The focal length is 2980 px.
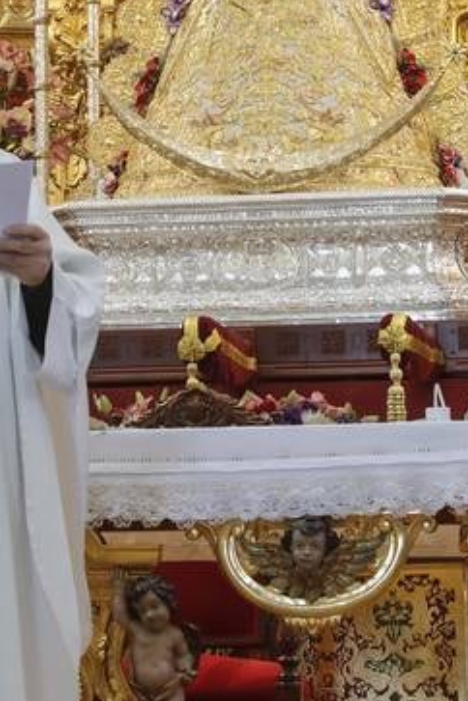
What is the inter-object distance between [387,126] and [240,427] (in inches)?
115

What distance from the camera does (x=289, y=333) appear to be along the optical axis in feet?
28.3

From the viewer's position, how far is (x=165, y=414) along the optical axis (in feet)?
23.0

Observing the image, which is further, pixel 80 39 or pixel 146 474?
pixel 80 39

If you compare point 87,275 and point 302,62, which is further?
point 302,62

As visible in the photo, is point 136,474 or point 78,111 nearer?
point 136,474

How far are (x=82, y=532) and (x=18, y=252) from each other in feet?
2.18

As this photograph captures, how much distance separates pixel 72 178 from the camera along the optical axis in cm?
1058

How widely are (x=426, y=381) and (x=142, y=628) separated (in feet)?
7.42

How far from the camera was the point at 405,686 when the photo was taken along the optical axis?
668cm

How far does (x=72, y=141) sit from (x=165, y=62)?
52.2 inches

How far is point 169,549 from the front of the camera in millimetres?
6909

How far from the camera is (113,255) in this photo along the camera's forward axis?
8.92m

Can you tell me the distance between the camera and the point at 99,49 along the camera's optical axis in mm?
10437

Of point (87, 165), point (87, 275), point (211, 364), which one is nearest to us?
point (87, 275)

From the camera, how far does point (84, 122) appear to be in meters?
10.6

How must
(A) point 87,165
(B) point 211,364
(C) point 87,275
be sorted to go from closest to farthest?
(C) point 87,275 < (B) point 211,364 < (A) point 87,165

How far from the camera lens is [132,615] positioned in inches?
249

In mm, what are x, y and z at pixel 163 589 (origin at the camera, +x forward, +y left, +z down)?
(6329, 149, 504)

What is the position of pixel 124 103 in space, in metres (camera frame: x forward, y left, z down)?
(9.25, 0.34, -0.77)

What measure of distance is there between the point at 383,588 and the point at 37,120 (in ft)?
12.7

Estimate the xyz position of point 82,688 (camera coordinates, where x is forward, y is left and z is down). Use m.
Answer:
(6.06, 0.31, 0.68)

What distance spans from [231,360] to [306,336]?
425mm
